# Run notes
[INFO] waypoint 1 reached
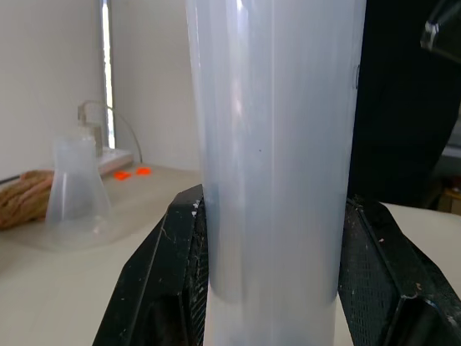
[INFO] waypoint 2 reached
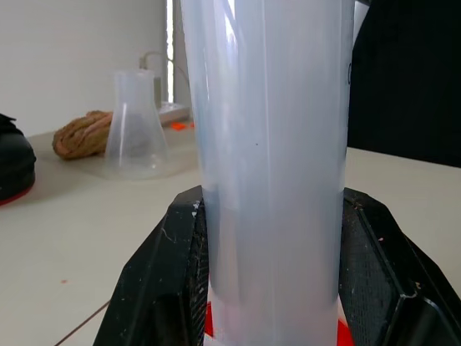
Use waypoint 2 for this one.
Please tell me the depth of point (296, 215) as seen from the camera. The depth is 74 mm.
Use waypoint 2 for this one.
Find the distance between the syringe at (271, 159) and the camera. About 71 mm from the camera.
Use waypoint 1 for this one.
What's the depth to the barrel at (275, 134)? The depth is 68 mm.
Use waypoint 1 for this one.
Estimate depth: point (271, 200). 73 mm from the camera.
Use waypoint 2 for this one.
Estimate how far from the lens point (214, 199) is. Estimated at 80 mm.
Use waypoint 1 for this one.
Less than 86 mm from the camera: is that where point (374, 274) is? yes
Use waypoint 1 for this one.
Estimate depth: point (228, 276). 83 mm or so.
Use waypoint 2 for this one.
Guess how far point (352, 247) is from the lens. Roughly 78 mm.
